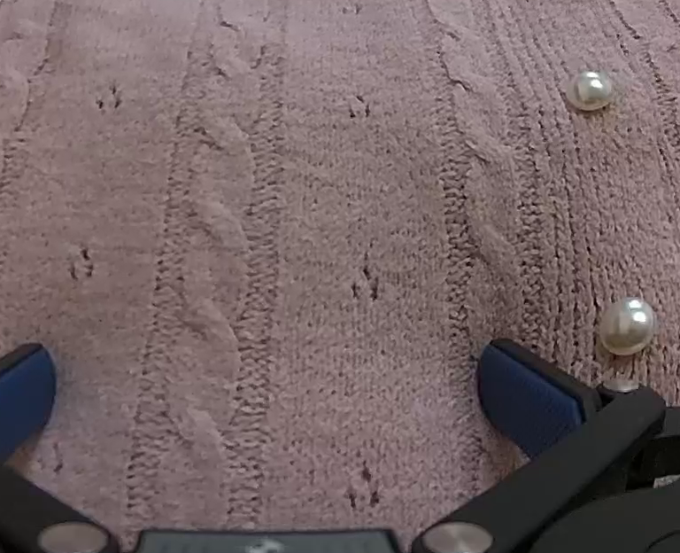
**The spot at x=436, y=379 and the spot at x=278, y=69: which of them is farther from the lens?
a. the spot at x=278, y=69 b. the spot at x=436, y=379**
a

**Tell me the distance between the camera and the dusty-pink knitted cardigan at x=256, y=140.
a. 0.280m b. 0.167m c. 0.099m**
b

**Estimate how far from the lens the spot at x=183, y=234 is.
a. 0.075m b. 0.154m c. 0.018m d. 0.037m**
b

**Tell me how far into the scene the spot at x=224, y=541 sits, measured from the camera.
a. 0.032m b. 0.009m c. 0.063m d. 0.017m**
c

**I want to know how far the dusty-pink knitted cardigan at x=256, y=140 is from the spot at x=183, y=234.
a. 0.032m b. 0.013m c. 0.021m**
a

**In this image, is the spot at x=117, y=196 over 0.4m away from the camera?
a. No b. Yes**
a

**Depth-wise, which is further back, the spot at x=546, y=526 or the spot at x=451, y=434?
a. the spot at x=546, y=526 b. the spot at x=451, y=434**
b

